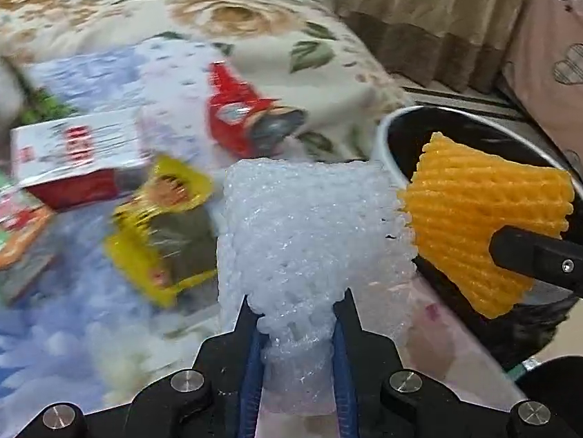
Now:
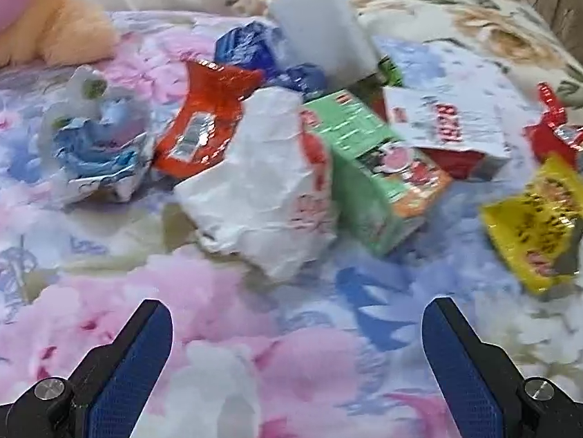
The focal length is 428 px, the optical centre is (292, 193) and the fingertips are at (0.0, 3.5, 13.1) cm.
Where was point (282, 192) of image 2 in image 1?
out of view
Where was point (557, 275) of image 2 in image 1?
[176, 283]
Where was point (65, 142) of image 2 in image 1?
out of view
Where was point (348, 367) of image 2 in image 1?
out of view
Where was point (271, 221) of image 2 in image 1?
out of view
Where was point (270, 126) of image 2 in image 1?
out of view
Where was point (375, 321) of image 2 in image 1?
out of view
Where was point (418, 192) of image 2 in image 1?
[19, 236]
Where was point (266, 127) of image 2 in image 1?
out of view
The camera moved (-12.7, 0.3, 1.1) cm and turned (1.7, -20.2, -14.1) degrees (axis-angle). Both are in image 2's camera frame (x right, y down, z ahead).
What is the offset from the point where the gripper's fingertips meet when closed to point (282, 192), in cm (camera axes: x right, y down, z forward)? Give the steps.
Match in image 1: out of view, so can't triangulate
Depth by eye ≈ 15.8 cm
Right of the camera = (x - centre x) × depth / focal length = (282 - 292) × 15.8 / 428 = -0.4 cm
Down from the camera = (y - centre y) × depth / focal length = (192 - 193) × 15.8 / 428 = 0.0 cm
Offset = (right, down, depth) - fingertips = (-0.4, 0.0, 15.8) - (0.0, 3.5, 13.1) = (-0.4, -3.5, 2.7) cm
Between the fingers? no
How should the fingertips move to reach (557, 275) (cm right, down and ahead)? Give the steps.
Match in image 1: (176, 283)
Lens distortion: too large to triangulate
Depth by eye ≈ 18.8 cm
Right of the camera ≈ 13.8 cm
Down from the camera ≈ 4.2 cm
Offset = (right, down, depth) - fingertips = (13.8, 4.2, 18.8) - (0.0, 3.5, 13.1) = (13.8, 0.7, 5.7) cm
Between the fingers? no
